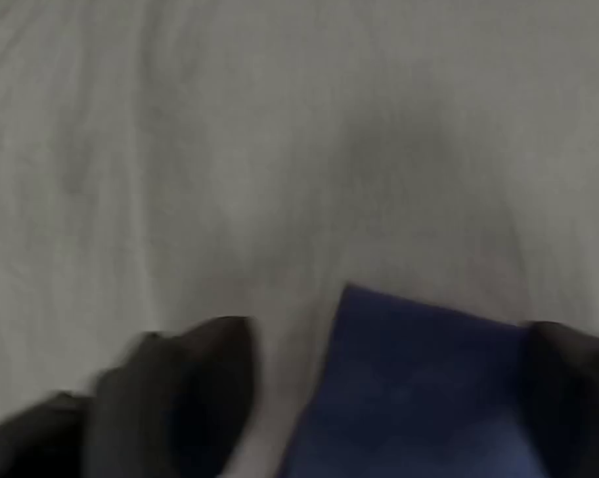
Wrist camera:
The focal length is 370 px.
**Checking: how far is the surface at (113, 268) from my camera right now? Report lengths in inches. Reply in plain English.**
Seen from the camera, the surface at (113, 268) lies at a depth of 6.1 inches.

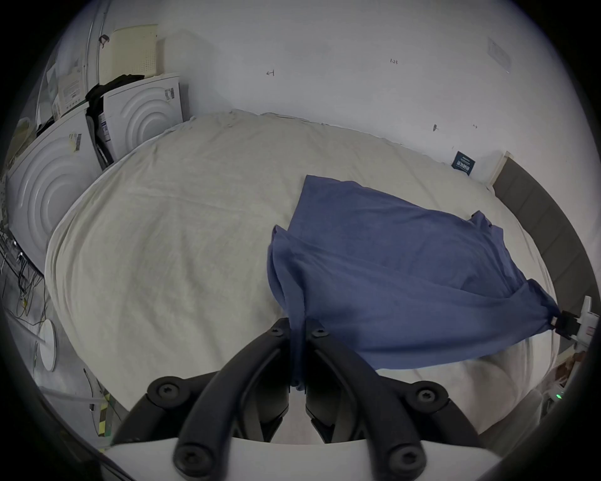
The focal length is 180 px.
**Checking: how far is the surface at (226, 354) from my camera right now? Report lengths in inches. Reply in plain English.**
Seen from the camera, the surface at (226, 354) lies at a depth of 5.7 inches.

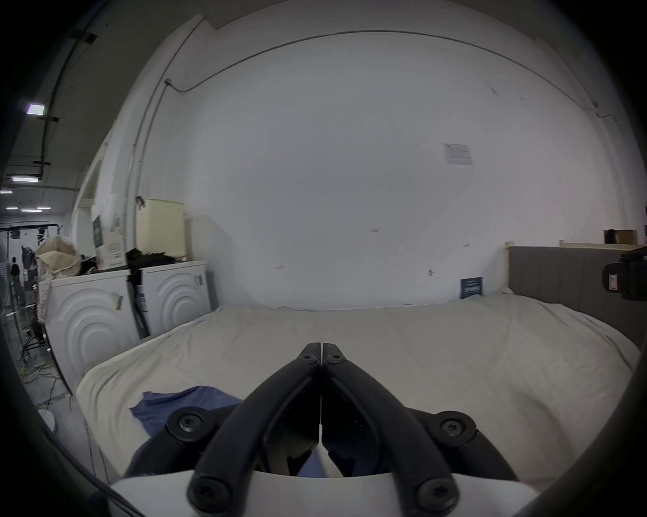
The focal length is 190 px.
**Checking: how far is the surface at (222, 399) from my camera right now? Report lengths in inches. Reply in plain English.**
Seen from the camera, the surface at (222, 399) lies at a depth of 14.0 inches.

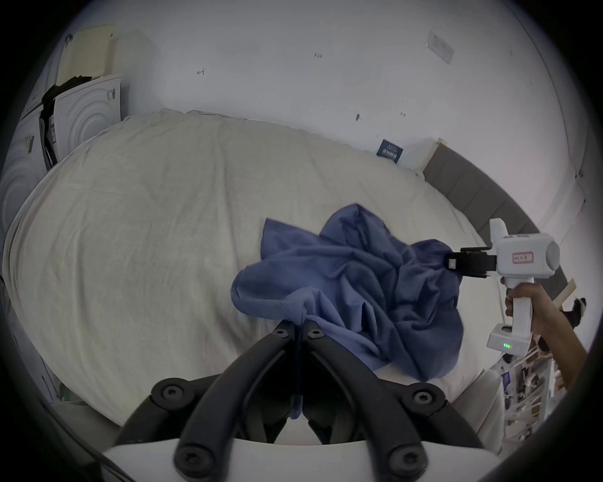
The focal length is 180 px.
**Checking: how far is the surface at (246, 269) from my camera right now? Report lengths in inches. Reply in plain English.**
Seen from the camera, the surface at (246, 269) lies at a depth of 8.1 inches.

